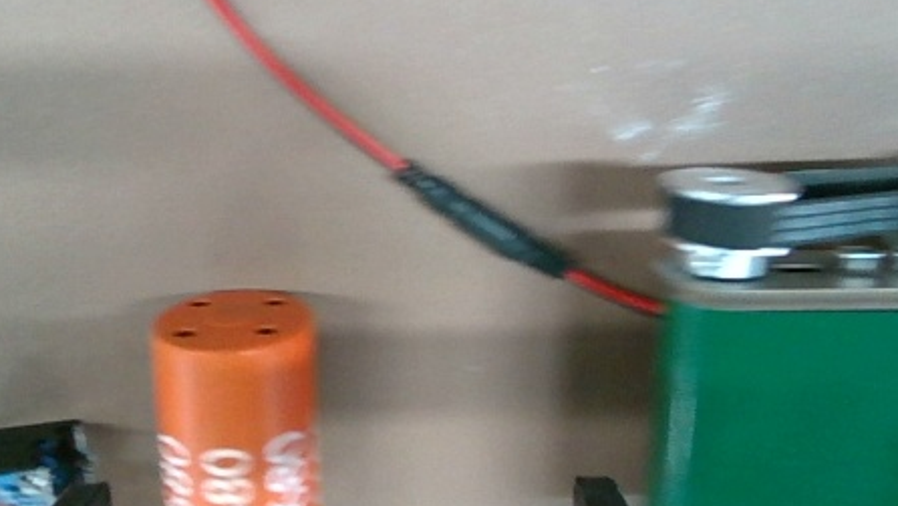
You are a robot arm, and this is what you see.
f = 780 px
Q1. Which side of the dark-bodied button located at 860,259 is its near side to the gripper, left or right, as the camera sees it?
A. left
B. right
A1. A. left

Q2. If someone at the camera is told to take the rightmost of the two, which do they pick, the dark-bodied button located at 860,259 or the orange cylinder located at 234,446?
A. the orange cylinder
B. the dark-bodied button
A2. B. the dark-bodied button

